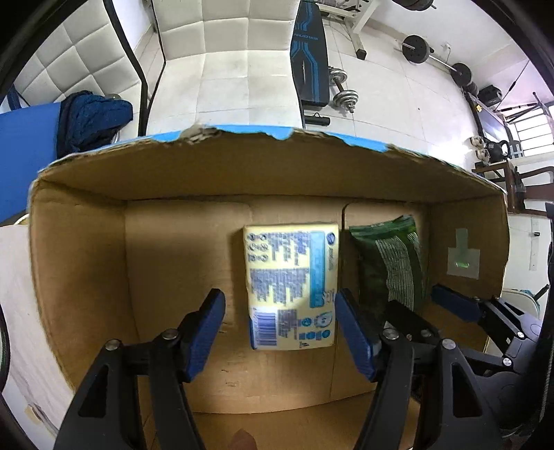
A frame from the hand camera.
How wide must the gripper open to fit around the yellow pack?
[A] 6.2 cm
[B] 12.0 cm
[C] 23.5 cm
[A] 6.2 cm
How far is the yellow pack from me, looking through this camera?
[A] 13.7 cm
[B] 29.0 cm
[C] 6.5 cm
[A] 13.7 cm
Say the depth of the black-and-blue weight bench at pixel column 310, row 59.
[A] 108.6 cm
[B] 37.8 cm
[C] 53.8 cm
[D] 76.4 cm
[D] 76.4 cm
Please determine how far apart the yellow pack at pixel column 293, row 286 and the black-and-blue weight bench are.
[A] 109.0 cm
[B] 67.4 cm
[A] 109.0 cm
